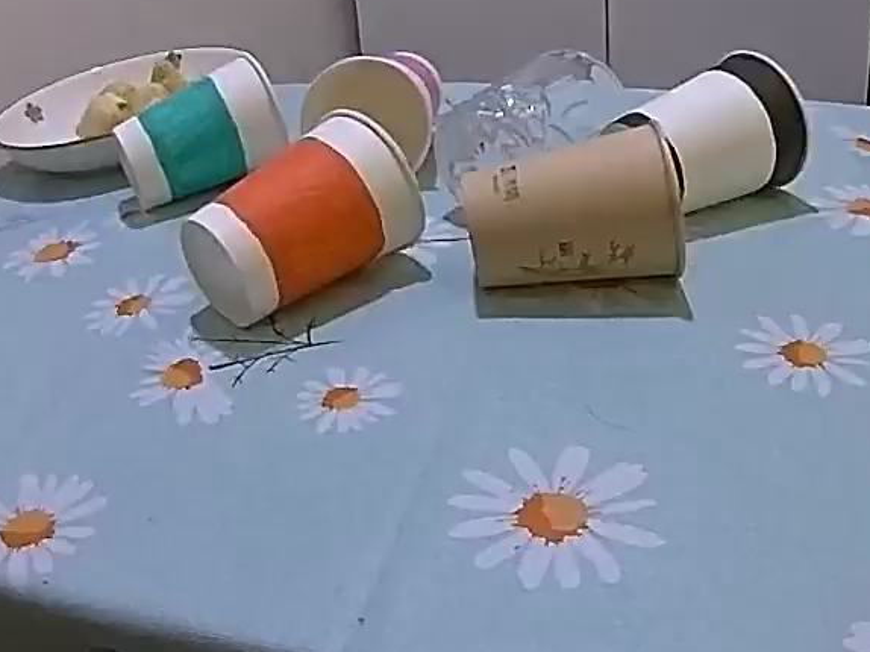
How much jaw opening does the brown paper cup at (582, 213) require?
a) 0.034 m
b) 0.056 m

b

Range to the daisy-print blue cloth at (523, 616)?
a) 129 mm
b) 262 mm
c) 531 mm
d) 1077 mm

b

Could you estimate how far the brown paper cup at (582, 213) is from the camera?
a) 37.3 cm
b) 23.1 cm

a

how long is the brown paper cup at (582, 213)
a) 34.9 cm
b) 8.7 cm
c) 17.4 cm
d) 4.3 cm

b

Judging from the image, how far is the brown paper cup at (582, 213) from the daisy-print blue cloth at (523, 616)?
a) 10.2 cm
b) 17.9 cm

b

